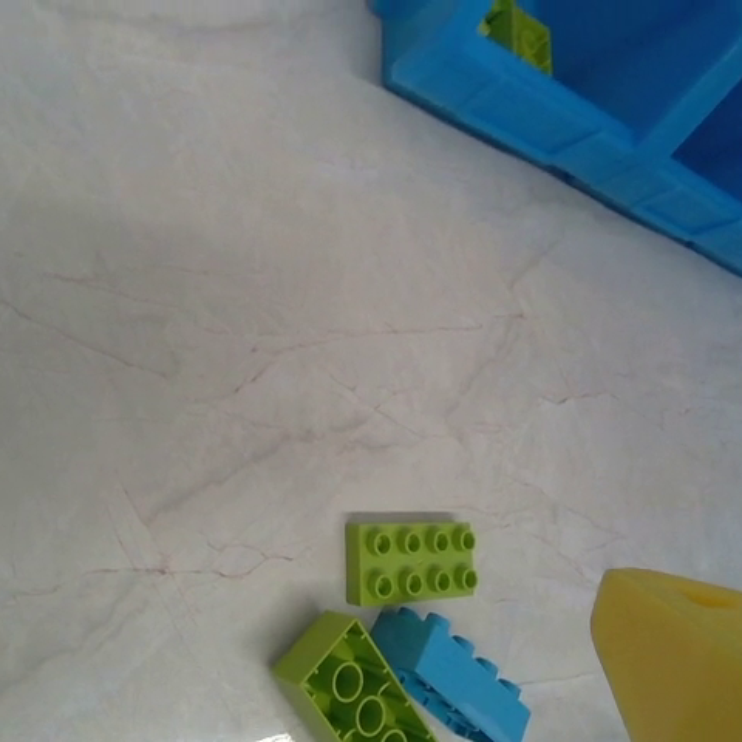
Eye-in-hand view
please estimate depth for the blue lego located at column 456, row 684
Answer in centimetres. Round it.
22 cm.
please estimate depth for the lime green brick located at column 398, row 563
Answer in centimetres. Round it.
25 cm.
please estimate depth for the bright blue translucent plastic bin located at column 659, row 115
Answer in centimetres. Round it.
31 cm.
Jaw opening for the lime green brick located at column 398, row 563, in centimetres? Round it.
3 cm.
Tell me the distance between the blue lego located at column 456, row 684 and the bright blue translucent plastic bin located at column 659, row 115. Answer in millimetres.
293 mm.
